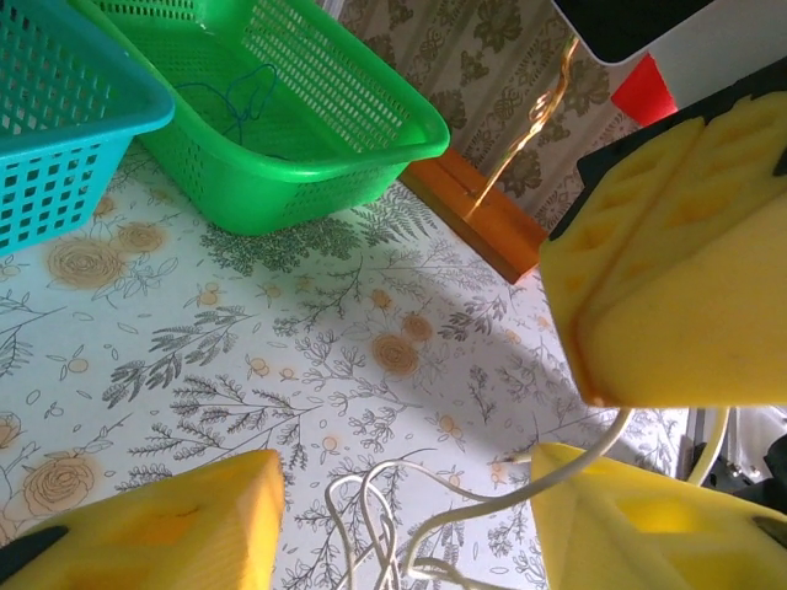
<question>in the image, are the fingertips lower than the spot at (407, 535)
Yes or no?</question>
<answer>no</answer>
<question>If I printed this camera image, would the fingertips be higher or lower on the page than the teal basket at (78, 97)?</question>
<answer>lower</answer>
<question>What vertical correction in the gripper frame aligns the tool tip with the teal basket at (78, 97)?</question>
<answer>up: 5.4 centimeters</answer>
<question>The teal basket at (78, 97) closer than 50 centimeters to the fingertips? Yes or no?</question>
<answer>yes</answer>
